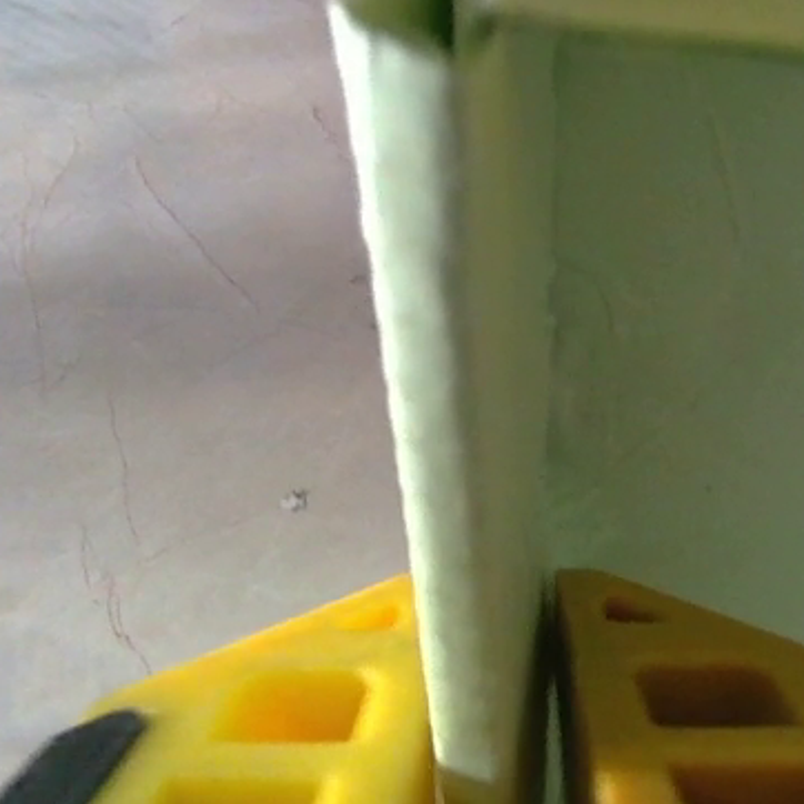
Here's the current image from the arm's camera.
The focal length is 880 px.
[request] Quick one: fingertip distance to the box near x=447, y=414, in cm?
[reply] ~5.1cm.
